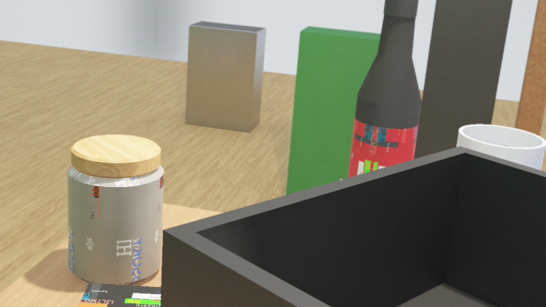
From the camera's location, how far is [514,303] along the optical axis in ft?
1.848

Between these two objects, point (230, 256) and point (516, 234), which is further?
point (516, 234)

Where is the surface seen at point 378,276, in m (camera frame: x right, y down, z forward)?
(0.078, 0.092, 0.531)

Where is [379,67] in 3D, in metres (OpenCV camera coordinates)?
(0.097, -0.078, 0.648)

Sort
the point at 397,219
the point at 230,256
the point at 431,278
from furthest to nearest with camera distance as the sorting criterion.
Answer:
1. the point at 431,278
2. the point at 397,219
3. the point at 230,256

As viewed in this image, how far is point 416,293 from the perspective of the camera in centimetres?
58.0

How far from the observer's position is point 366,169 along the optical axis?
66.4cm

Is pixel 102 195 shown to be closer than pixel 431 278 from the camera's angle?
Yes

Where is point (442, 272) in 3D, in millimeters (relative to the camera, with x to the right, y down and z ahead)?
(143, 101, 602)

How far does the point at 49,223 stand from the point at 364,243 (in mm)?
2034

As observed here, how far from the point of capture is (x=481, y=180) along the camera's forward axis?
1.861 feet

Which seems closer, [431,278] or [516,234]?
[516,234]

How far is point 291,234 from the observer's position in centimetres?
44.6

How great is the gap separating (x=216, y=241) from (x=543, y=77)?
2.581m

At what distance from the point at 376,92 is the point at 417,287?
17.8 centimetres

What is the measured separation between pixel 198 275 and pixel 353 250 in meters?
0.161

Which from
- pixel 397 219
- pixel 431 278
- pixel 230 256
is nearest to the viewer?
pixel 230 256

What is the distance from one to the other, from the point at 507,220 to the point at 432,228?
5.8 centimetres

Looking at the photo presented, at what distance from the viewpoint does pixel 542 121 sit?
277.2 cm

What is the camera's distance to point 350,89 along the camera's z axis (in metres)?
2.450

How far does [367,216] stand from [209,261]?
17.0 cm

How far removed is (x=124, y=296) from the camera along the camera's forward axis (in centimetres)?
49.3

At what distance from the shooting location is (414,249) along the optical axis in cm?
55.8
